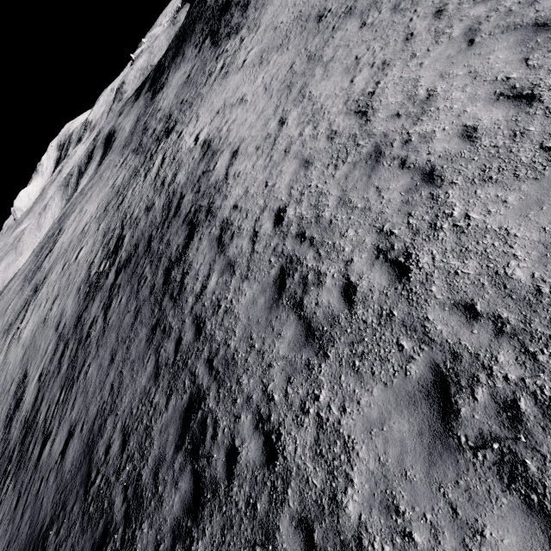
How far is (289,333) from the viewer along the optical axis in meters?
6.05

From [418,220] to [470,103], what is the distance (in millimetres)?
3155

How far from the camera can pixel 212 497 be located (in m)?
5.51

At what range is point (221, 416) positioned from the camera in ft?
20.5

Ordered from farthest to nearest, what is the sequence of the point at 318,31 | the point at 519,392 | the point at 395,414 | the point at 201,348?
the point at 318,31 → the point at 201,348 → the point at 395,414 → the point at 519,392

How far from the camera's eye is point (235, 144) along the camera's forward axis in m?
13.8

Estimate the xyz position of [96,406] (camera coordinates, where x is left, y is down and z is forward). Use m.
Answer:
(6.85, 5.03, 10.56)

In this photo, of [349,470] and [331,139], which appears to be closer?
[349,470]

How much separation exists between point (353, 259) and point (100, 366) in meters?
11.9

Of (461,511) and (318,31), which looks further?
(318,31)

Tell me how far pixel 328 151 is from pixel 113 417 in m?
11.3

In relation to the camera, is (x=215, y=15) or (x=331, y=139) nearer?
(x=331, y=139)

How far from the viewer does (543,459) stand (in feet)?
9.92

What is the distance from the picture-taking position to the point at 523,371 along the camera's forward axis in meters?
3.45

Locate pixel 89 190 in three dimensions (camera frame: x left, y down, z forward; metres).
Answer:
(29.17, -13.33, 43.31)

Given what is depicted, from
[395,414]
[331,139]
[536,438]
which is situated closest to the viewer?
[536,438]

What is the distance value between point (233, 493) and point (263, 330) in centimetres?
318

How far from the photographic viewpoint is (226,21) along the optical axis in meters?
33.8

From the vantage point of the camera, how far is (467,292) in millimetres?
4246

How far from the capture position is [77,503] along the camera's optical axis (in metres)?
8.73

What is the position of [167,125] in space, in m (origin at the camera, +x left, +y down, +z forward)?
(11.28, -15.68, 28.75)

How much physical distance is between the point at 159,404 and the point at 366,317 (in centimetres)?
653

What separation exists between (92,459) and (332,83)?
1595 centimetres
